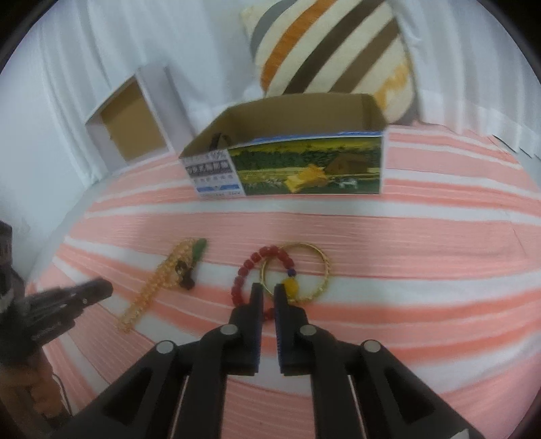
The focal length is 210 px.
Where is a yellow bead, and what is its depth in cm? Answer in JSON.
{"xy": [291, 287], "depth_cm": 17.0}
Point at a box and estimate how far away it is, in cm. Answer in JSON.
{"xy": [288, 144], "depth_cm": 21.2}
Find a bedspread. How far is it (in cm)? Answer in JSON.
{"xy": [436, 259], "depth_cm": 15.2}
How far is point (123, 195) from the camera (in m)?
0.470
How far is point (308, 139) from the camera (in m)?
0.202
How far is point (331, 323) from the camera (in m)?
0.148
